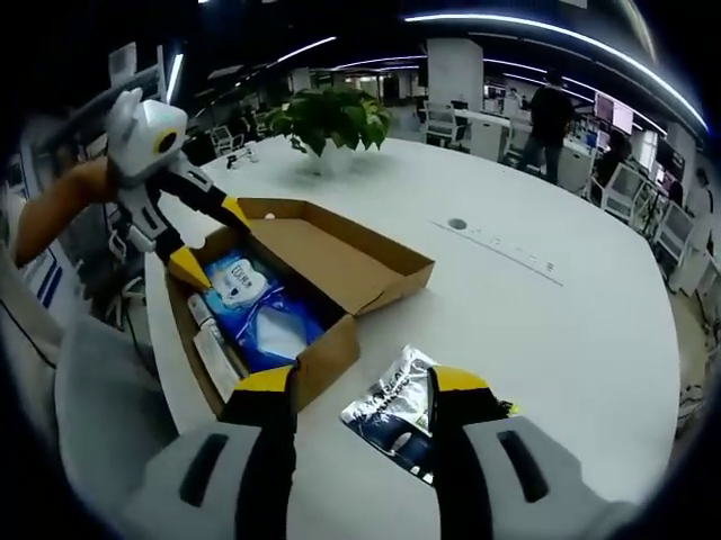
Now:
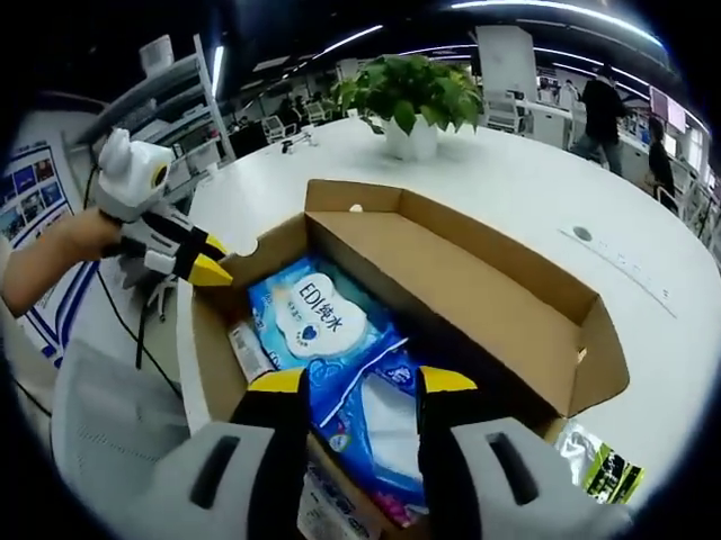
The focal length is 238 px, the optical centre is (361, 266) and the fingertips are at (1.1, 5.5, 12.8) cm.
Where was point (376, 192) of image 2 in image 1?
[286, 204]
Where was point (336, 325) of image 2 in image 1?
[249, 285]
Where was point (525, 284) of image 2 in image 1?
[380, 259]
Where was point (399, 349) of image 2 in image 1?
[279, 292]
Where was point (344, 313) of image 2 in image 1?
[254, 279]
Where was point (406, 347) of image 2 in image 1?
[284, 291]
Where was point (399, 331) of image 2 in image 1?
[281, 284]
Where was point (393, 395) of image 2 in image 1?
[276, 315]
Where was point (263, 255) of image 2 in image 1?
[208, 249]
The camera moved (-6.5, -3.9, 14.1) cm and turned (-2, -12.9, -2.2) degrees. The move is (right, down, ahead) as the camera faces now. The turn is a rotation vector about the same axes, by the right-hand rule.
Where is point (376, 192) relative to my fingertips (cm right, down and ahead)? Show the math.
In image 1: (286, 204)
Lens distortion: too large to triangulate
Depth by eye ≈ 31.2 cm
Right of the camera ≈ 2.1 cm
Down from the camera ≈ -10.0 cm
From the fingertips = (right, down, depth) - fingertips = (2.1, -10.0, 31.2) - (1.1, 5.5, 12.8) = (1.0, -15.5, 18.4) cm
Between the fingers? no
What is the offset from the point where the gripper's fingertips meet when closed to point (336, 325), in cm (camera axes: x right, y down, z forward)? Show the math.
In image 1: (249, 285)
Lens distortion: small
Corrected for the turn = (249, 285) rotated by (2, 12.9, 2.2) degrees = (309, 273)
Shift in y = 273 - 325 = -52 px
Pixels from centre = 273 - 266 = 7 px
Depth = (focal length · move down - pixels from centre · move ahead) / shift = (238 · (-3.9) - 7 · 14.1) / (-52) = (-928.2 - 98.7) / (-52) = -1026.9 / (-52) = 19.7 cm
Right of the camera ≈ -2.1 cm
Down from the camera ≈ 5.1 cm
From the fingertips = (right, down, depth) - fingertips = (-2.1, 5.1, 19.7) - (1.1, 5.5, 12.8) = (-3.2, -0.4, 6.9) cm
Between the fingers? no
